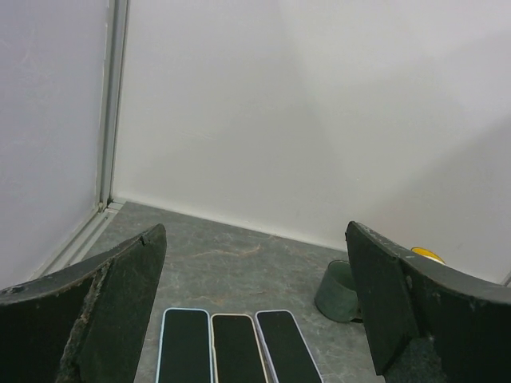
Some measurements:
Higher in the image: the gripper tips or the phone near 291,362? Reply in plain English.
The gripper tips are higher in the image.
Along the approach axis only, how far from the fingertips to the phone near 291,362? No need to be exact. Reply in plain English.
Counting only the direction the gripper points, the phone near 291,362 is ahead of the jaw tips by 1in.
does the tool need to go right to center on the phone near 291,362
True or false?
true
